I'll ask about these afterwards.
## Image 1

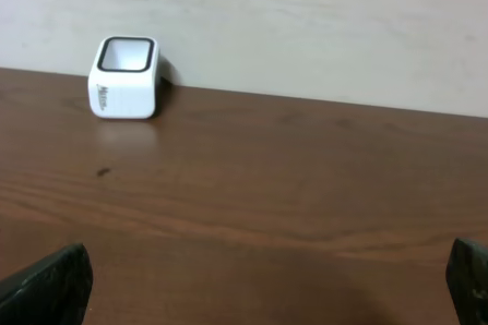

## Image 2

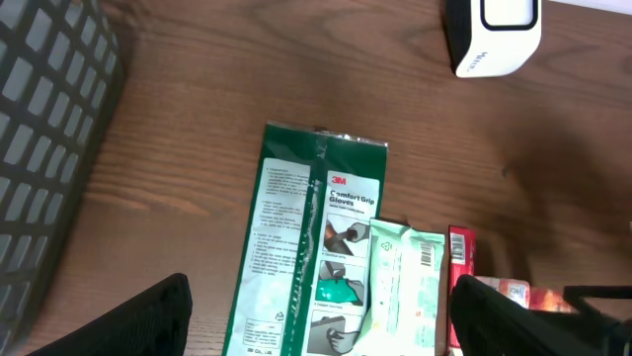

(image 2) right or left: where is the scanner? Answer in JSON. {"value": "right"}
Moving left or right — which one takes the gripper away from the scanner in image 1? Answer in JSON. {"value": "right"}
